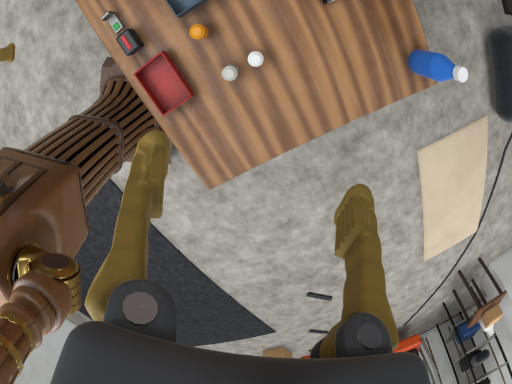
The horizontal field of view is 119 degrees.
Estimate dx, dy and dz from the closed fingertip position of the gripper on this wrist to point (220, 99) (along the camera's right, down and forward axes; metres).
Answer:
(-0.082, -0.202, 0.394)

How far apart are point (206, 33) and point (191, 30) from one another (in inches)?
1.42

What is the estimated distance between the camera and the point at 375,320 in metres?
0.064

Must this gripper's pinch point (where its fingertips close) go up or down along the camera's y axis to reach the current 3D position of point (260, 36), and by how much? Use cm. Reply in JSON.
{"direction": "up", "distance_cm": 32.1}

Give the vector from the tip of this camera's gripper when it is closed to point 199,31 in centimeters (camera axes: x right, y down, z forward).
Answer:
(-11.1, -30.3, 26.3)

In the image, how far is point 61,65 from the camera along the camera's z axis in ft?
3.395

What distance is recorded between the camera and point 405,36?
42.7cm

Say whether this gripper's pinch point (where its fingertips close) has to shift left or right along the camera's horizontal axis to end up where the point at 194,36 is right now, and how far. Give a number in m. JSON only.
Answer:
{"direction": "left", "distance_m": 0.122}

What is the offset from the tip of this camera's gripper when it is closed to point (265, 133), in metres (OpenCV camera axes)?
(0.021, -0.132, 0.443)

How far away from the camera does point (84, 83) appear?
3.688 feet

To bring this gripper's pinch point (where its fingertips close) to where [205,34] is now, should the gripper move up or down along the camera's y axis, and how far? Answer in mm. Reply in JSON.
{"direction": "up", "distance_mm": 309}

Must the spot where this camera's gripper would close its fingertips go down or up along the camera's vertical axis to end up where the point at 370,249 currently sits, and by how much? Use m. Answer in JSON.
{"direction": "down", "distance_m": 0.033}

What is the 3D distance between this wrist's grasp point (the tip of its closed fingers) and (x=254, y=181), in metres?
1.404

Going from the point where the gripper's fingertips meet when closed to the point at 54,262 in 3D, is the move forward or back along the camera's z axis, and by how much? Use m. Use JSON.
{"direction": "forward", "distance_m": 0.189}

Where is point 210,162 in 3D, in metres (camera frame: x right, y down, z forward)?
(-0.117, -0.076, 0.621)

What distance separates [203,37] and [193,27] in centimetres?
3.5

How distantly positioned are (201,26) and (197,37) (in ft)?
0.079

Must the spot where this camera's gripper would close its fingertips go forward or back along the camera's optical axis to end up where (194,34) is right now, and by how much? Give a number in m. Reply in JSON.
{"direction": "forward", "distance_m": 0.266}

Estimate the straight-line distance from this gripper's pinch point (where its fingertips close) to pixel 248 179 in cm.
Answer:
139.7

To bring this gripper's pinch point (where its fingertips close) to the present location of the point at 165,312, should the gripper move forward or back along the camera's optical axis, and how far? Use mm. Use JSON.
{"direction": "back", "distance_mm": 84}
